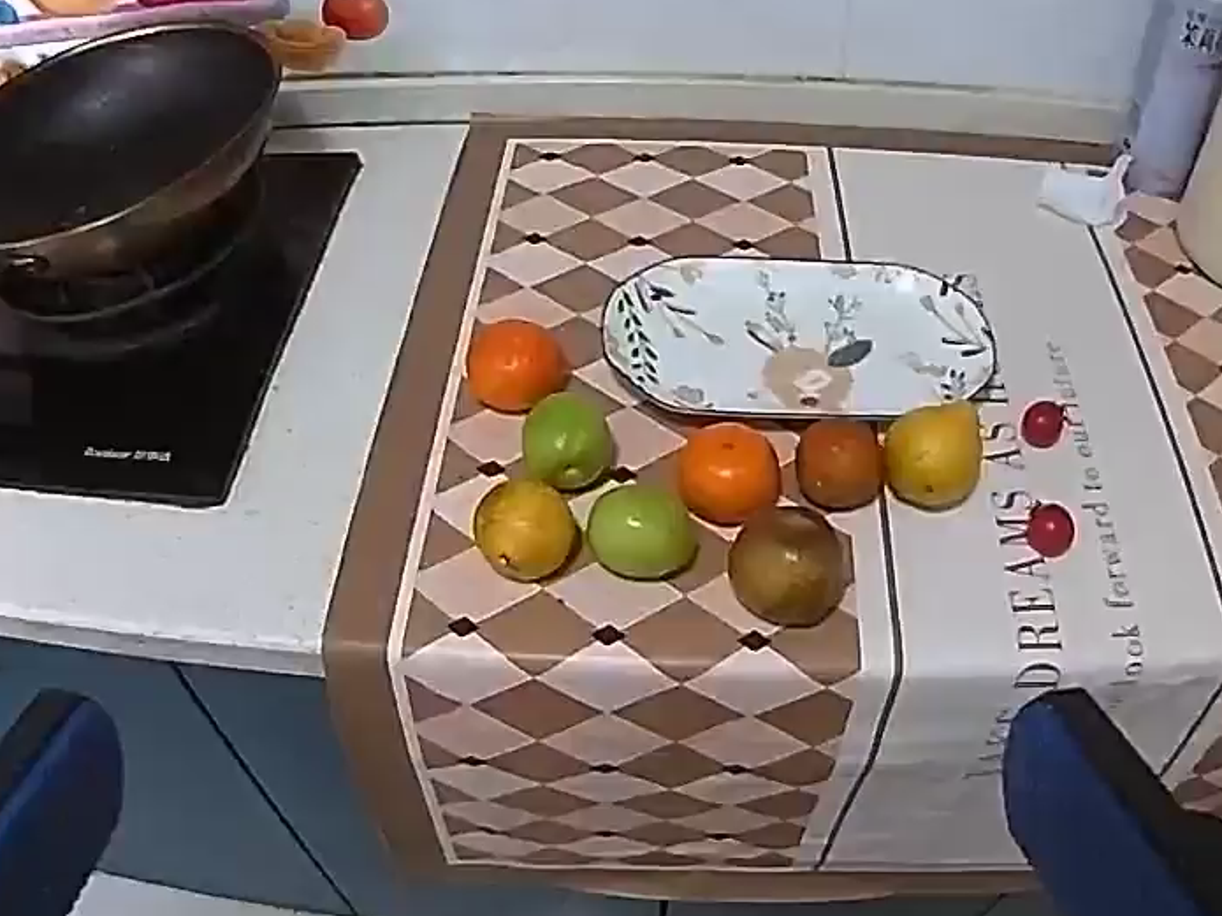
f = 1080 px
If I'm looking into the lens and want the black wok moved next to the brown fruit at 786,561, do I move it to my left or right? Return JSON. Answer: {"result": "left"}
Suppose you skip the black wok except when it is farther from the camera than the brown fruit at 786,561. Do you skip the black wok? Return JSON. Answer: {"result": "no"}
Suppose a hand passes sideways just in front of the lens, blocking the brown fruit at 786,561 earlier than the black wok. From which side, left or right, did it enter? Return JSON. Answer: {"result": "right"}
To get the yellow fruit at 932,449 out of the picture by the longest sideways route, do I slide it left or right? Return JSON. Answer: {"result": "left"}
